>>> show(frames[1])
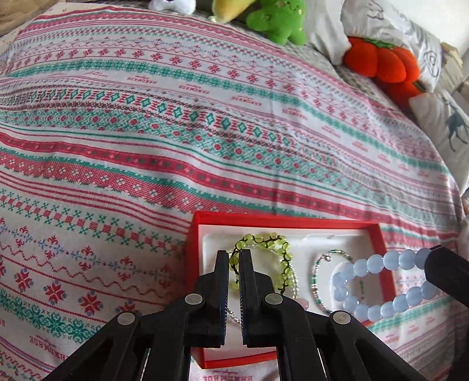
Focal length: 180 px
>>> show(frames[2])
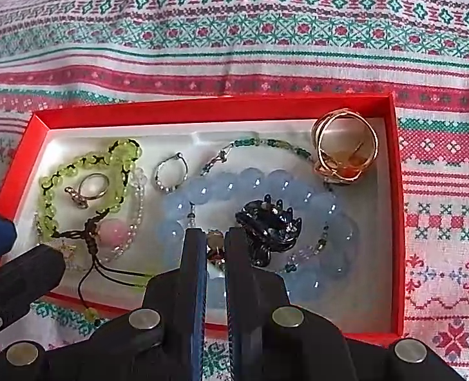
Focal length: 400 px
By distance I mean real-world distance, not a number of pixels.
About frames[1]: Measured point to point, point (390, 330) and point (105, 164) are 37.4 cm apart.
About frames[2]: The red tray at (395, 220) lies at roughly 12.7 cm from the camera.
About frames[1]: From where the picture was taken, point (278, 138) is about 23.6 cm away.
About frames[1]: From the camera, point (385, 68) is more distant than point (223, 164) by 27.6 cm.
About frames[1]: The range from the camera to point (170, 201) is 17.3 cm.
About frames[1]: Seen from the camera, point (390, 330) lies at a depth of 18.1 cm.
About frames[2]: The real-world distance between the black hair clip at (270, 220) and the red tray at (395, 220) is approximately 4.6 cm.
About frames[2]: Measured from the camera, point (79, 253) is 16.9 cm away.
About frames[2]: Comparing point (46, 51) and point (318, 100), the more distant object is point (46, 51).
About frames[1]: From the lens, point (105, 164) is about 16.2 cm away.
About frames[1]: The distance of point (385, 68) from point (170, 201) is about 77.2 cm.
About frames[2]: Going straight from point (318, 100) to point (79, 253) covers 12.4 cm.
